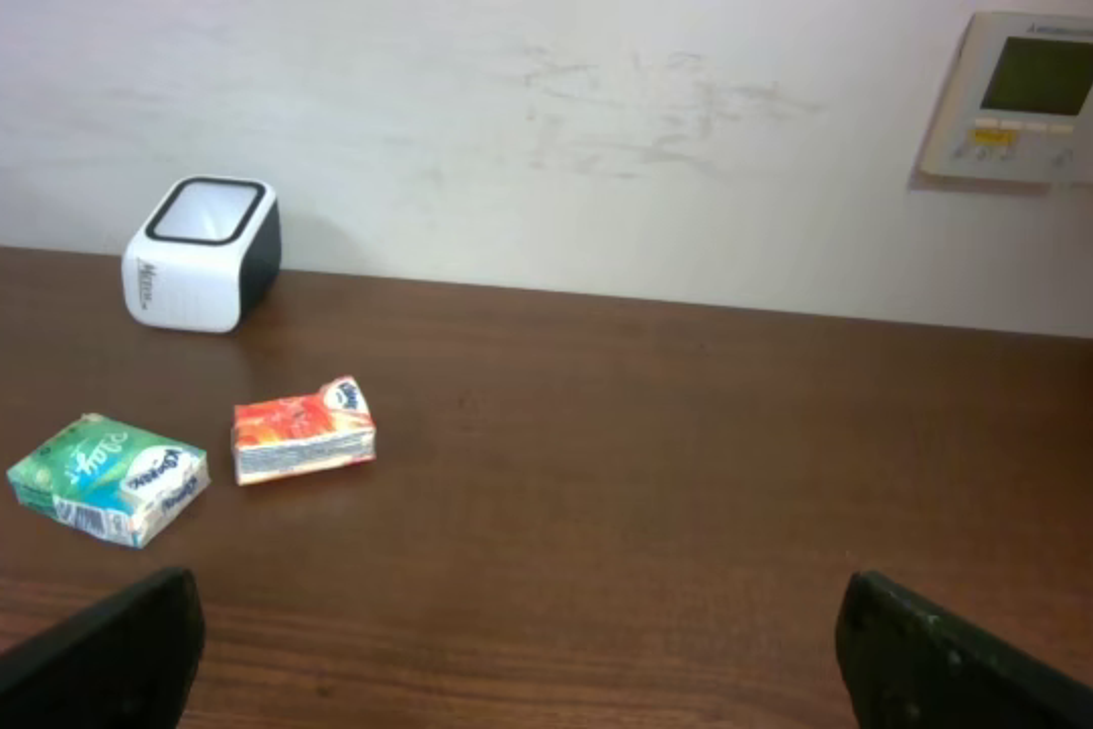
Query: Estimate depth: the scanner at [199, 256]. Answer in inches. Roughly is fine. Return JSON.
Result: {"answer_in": 19}
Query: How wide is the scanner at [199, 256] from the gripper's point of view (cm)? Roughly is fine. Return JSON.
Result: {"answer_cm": 12}
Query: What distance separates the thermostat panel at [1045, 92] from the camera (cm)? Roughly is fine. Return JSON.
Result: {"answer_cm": 53}
